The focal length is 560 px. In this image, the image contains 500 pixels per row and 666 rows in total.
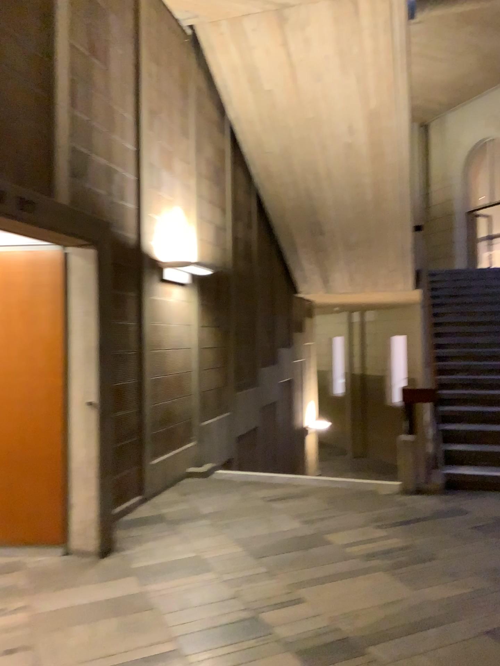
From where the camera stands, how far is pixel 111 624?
2.78 m

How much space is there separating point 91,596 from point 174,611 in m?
0.53

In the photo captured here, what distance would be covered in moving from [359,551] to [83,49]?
165 inches

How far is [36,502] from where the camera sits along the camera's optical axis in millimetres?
3701

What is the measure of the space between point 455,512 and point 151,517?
96.6 inches

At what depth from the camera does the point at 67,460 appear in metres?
3.68

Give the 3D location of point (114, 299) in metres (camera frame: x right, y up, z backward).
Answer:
(-1.14, 0.23, -4.74)

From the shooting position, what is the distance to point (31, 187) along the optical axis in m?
3.65

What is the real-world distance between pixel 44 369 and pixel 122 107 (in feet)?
8.39

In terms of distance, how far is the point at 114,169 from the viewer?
4.78 meters

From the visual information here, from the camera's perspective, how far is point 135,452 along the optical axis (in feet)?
16.3

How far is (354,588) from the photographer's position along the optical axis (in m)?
3.14

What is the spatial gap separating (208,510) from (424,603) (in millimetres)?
2120

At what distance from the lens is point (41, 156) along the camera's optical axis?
3762mm

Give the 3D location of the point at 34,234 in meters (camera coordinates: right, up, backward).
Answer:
(-1.25, 0.53, -3.24)

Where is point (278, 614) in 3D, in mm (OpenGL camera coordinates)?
(152, -1478, -2848)

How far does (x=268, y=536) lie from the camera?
13.1ft

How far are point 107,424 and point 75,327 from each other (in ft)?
4.10
